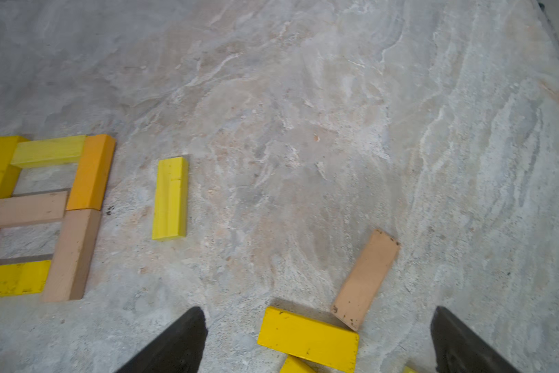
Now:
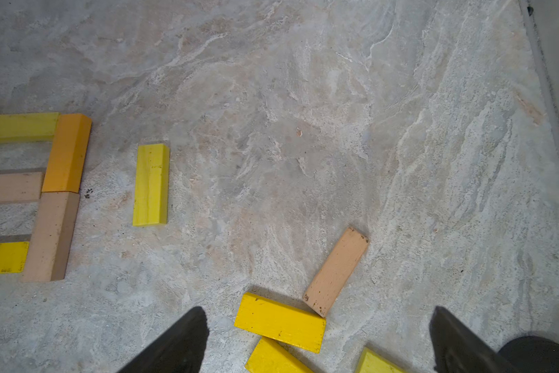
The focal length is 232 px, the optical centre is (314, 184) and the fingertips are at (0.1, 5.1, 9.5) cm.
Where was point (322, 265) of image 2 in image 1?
[350, 272]
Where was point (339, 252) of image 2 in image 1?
[368, 257]
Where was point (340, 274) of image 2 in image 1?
[371, 282]
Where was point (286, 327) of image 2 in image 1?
[314, 344]
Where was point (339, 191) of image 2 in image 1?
[362, 194]
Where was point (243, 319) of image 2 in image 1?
[267, 336]
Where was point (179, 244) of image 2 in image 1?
[198, 257]
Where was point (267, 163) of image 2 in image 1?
[285, 170]
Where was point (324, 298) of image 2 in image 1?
[355, 309]
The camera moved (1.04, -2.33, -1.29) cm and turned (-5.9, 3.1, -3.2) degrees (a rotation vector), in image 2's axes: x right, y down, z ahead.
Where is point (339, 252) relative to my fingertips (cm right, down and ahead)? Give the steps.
Same point in image 1: (368, 257)
Lens distortion: small
With the camera's turn undone = (368, 257) rotated by (5.9, -3.1, 3.2) degrees = (350, 233)
Disparity in y = 233 - 252 = -19 px
Pixels from centre = 233 - 184 = 49 px
Depth = (focal length * move down - pixels from centre * move ahead) / disparity = (232 * (-2.33) - 49 * (-1.29)) / (-19) = (-540.56 - (-63.21)) / (-19) = -477.35 / (-19) = 25.1 cm
Right of the camera: about 2.7 cm
Down from the camera: about 6.8 cm
Offset = (right, down, depth) - fingertips = (2.7, 6.8, 25.1) - (0.1, 5.1, 9.5) = (2.6, 1.7, 15.6) cm
Between the fingers? no
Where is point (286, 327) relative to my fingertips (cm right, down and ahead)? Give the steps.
Same point in image 1: (314, 344)
Lens distortion: small
With the camera's turn undone = (314, 344) rotated by (5.9, -3.1, 3.2) degrees = (294, 311)
Disparity in y = 311 - 327 = -16 px
Pixels from centre = 311 - 184 = 127 px
Depth = (focal length * move down - pixels from centre * move ahead) / disparity = (232 * (-2.33) - 127 * (-1.29)) / (-16) = (-540.56 - (-163.83)) / (-16) = -376.73 / (-16) = 23.5 cm
Right of the camera: about -2.9 cm
Down from the camera: about 13.4 cm
Offset = (right, down, depth) - fingertips = (-2.9, 13.4, 23.5) - (0.1, 5.1, 9.5) = (-3.0, 8.3, 14.0) cm
Between the fingers? no
